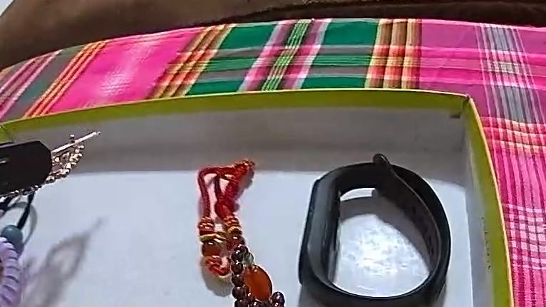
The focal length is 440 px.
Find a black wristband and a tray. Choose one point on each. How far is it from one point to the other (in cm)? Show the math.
Black wristband: pixel (398, 186), depth ≈ 16.8 cm
Tray: pixel (121, 302), depth ≈ 17.6 cm
Difference in the image plane ≈ 12.3 cm
Depth difference = 17.6 - 16.8 = 0.8 cm
Total distance = √(difference in the image plane² + depth difference²) = √(12.3² + 0.8²) = 12.3 cm
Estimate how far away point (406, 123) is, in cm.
18.6
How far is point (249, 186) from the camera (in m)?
0.204
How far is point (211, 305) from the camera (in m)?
0.166
